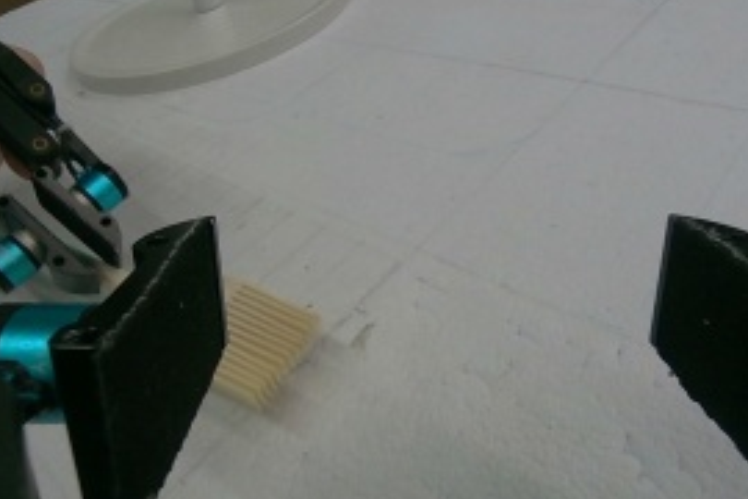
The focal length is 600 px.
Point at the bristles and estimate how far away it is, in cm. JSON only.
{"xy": [267, 342], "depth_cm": 17.1}
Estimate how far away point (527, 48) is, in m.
0.306
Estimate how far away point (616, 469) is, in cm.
13.8
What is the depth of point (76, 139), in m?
0.219
